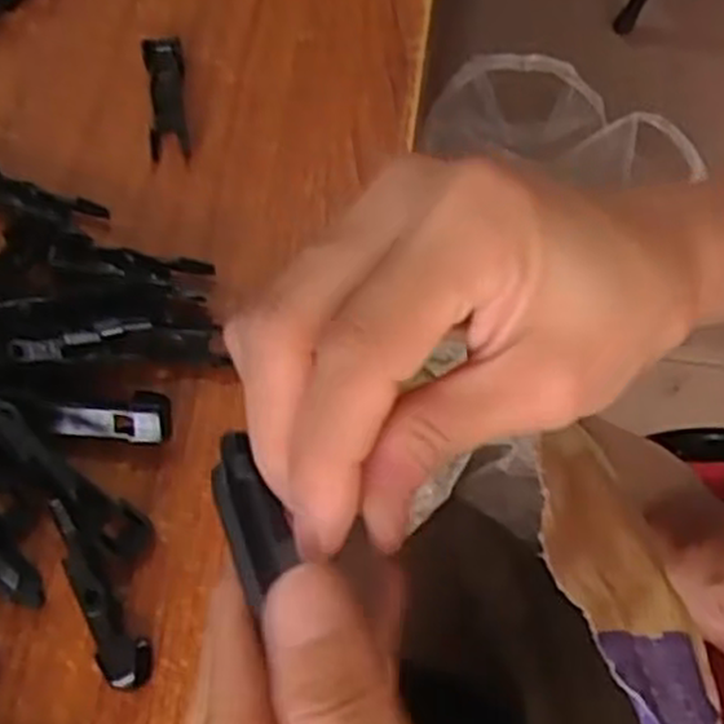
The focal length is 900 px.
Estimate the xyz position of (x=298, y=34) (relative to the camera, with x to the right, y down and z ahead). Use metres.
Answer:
(-0.025, -0.130, 0.352)

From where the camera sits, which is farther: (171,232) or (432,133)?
(432,133)

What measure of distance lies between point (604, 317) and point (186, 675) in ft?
0.494

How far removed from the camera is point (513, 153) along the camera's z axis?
2.745 ft

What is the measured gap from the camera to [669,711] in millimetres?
275

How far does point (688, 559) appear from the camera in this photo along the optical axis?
39.2cm

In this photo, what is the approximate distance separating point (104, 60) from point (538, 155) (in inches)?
22.11

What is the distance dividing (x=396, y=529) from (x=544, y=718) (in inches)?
12.34

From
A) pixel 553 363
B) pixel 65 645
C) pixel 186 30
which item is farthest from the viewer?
pixel 186 30

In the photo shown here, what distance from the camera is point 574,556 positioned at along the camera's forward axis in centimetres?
30.0

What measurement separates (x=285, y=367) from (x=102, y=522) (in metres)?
0.115

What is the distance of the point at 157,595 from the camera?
0.257 m

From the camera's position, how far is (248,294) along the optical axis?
11.84 inches

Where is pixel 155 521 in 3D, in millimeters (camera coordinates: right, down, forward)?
(-61, 47, 267)

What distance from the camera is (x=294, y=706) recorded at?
0.531ft

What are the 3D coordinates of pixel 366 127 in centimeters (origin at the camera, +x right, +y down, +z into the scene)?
(0.2, -8.7, 33.1)

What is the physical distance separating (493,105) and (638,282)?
64.6 centimetres

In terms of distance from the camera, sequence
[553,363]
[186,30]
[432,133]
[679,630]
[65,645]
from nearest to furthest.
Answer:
[553,363] → [65,645] → [679,630] → [186,30] → [432,133]

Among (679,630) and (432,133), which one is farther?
(432,133)

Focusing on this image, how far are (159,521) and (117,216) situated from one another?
0.113 meters

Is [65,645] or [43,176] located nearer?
[65,645]

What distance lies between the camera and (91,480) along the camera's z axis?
0.888 ft

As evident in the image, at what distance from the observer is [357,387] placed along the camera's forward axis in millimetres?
170
